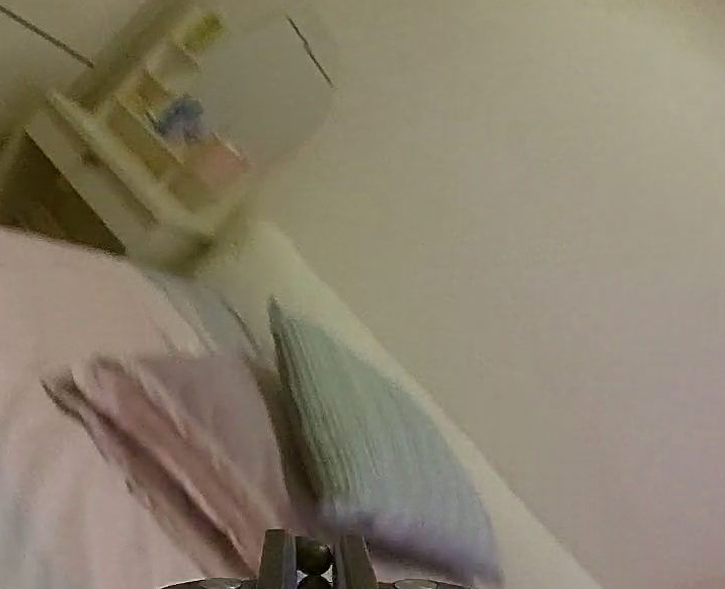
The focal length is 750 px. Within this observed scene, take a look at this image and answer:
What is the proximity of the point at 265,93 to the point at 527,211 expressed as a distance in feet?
2.804

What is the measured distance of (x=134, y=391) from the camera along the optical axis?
3.210 feet

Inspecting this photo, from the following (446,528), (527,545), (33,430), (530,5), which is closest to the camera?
(33,430)

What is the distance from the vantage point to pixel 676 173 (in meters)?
1.981

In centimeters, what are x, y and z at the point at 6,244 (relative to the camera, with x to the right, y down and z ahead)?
(-61.3, -9.8, 121.2)

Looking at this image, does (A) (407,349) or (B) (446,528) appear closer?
(B) (446,528)

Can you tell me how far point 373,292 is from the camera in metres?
2.092

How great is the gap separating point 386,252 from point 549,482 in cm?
77.3

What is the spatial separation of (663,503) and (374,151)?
1.273 m

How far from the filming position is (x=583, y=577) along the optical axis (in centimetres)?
182.4

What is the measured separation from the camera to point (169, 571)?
86.0cm

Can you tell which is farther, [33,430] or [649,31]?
[649,31]

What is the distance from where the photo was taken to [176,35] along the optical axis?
7.285 ft

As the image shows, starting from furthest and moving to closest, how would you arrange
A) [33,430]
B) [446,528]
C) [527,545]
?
[527,545]
[446,528]
[33,430]

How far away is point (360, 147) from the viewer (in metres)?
2.143

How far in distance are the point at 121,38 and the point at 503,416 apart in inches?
65.03

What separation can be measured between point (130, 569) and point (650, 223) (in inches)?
65.93

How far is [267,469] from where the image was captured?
0.985 metres

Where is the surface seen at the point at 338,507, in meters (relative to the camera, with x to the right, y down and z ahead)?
(-0.028, 0.259, 0.897)

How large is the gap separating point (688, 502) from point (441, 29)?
4.958 feet

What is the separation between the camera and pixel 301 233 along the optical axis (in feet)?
7.016

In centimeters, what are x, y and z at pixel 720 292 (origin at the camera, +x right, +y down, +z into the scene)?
(98.9, -2.3, 193.0)

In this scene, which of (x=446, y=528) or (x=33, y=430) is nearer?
(x=33, y=430)
